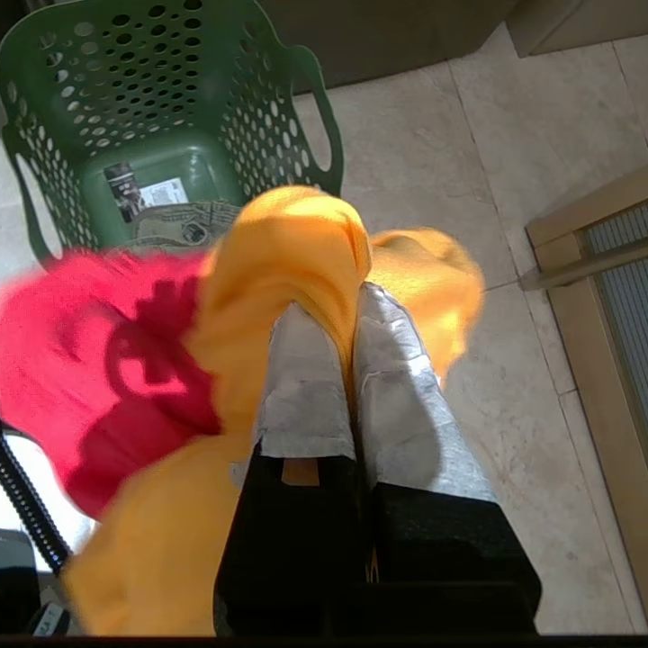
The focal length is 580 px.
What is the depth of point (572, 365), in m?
0.959
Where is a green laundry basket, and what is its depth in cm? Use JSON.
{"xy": [148, 82], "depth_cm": 72.4}
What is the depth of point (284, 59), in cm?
59.3
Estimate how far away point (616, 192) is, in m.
0.773
